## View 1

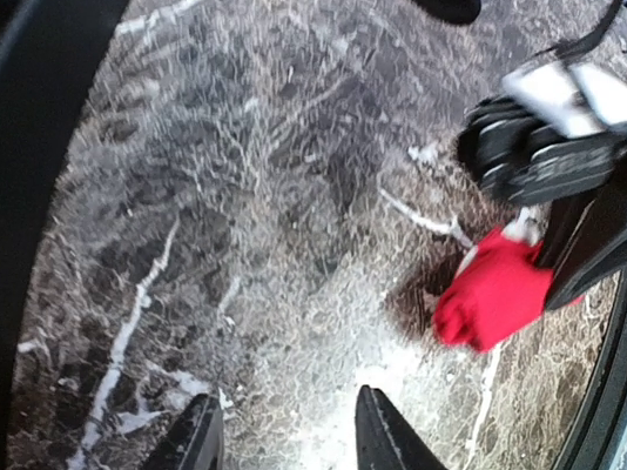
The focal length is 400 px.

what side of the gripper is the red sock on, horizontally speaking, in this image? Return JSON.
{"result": "right"}
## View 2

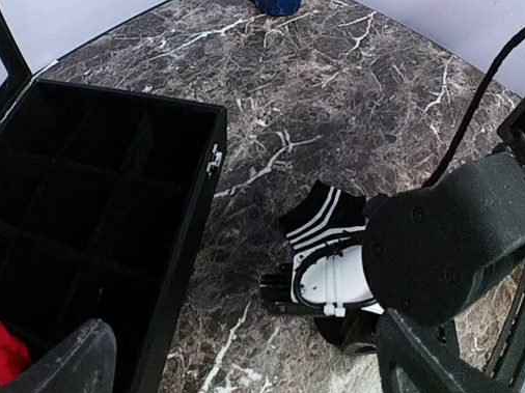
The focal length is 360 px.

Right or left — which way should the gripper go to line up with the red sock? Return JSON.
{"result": "left"}
